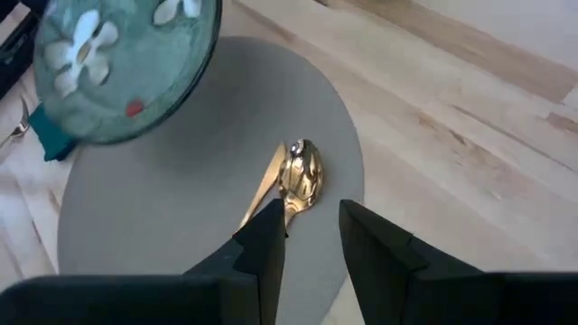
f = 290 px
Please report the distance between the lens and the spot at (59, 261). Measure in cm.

Looks like 35.5 cm.

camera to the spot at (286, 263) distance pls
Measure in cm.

The depth is 25.6 cm.

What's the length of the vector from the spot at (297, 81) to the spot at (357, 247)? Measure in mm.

My estimate is 246 mm.

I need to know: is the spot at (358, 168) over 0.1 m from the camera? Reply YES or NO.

YES

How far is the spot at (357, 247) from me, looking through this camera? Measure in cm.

About 8.7 cm.

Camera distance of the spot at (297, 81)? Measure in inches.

Roughly 12.0 in from the viewpoint.

